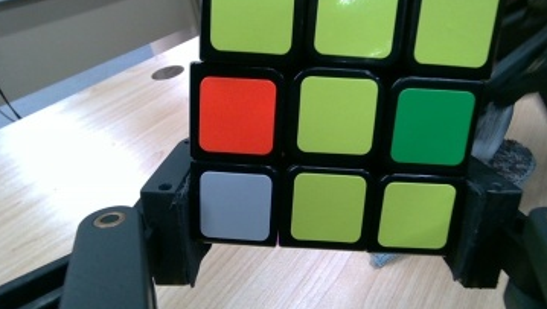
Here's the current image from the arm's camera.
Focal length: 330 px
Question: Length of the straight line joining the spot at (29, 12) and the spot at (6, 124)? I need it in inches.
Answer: 17.6 in.

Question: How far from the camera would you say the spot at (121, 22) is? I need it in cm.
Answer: 152.3 cm.

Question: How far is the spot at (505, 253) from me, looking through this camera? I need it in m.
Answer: 0.072 m.

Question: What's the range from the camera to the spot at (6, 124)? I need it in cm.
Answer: 132.5 cm.

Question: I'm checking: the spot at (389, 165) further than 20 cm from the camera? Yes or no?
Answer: No.

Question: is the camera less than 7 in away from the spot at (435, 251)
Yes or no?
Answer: Yes.

